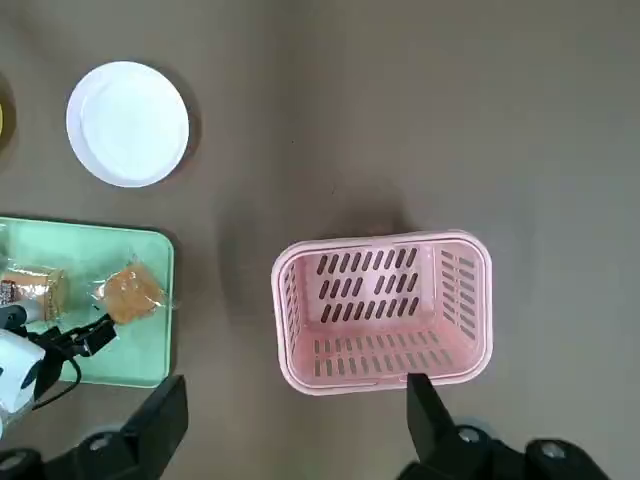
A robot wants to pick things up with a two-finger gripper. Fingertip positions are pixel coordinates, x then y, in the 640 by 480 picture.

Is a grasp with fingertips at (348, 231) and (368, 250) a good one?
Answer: No

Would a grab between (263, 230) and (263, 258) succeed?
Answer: No

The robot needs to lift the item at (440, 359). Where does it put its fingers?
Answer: [[365, 261], [366, 217]]

